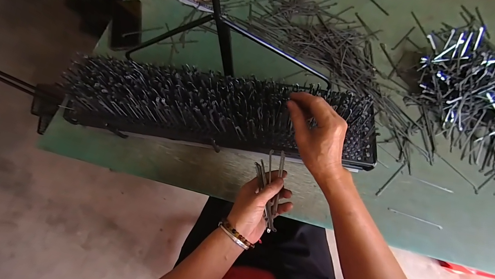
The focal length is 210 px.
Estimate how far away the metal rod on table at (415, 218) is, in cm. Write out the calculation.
Edge pixels: (387, 208), (442, 228)
Physical span ≈ 12.2 cm
Span in pixels = sqrt((442 - 387)^2 + (228 - 208)^2) = 59 px
Distance = focal length * physical span / span in pixels = 210 * 12.2 / 59 = 43.4 cm
